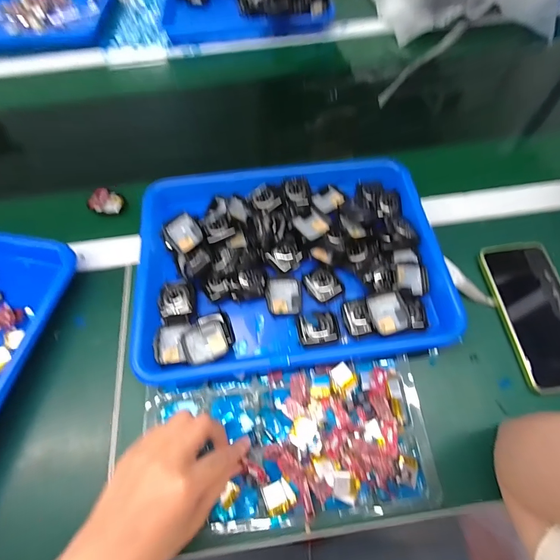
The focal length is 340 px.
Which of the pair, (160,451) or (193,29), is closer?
(160,451)

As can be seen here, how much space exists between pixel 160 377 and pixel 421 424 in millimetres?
247

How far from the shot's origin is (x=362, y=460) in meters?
0.30

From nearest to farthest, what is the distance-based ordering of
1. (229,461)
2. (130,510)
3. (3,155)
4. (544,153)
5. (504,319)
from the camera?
(130,510), (229,461), (504,319), (544,153), (3,155)

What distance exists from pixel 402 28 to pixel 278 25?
22.2cm

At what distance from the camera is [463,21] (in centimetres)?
56.8

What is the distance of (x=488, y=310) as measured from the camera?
36.5 centimetres

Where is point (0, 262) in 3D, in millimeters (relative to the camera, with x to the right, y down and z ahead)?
(-332, -21, 417)

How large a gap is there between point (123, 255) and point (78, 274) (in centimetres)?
6.4

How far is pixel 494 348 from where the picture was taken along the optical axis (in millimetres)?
348

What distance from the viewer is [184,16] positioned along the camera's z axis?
2.164 ft

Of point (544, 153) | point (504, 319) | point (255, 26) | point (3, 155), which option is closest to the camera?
point (504, 319)

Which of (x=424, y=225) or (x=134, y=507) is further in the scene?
(x=424, y=225)

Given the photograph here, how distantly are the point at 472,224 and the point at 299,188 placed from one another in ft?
0.71

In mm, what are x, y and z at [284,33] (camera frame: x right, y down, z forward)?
(8, -449, 613)

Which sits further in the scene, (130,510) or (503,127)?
(503,127)

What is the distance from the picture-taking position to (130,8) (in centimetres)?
69.5

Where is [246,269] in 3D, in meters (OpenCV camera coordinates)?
(-0.036, -0.011, 0.363)

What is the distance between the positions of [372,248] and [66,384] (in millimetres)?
348

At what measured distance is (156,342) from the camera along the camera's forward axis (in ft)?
1.14

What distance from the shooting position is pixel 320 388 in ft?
1.07

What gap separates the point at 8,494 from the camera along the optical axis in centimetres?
35.2

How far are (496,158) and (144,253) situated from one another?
930 millimetres
